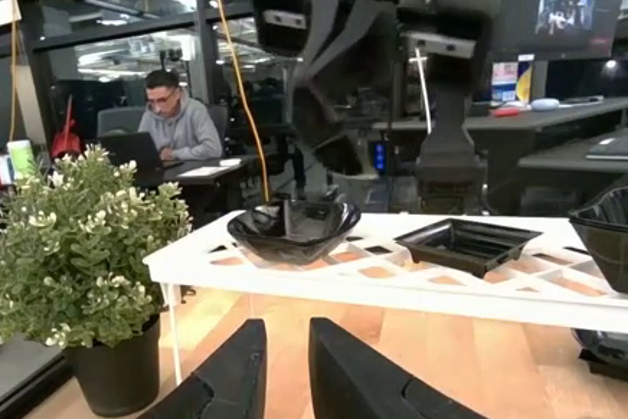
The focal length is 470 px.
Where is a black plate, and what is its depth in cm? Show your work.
Pixel: (291, 231)
Opposite edges: (228, 229), (346, 235)
Span in the image = √((346 - 228)² + (235 - 229)²) = 118 px
Real span ≈ 7.3 cm
Distance from the camera = focal length × real span / span in the image = 470 × 7.3 / 118 = 29.1 cm
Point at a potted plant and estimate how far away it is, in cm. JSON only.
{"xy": [61, 288], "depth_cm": 31.1}
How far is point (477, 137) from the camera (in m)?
1.196
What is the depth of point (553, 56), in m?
1.238
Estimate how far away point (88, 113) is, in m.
3.966
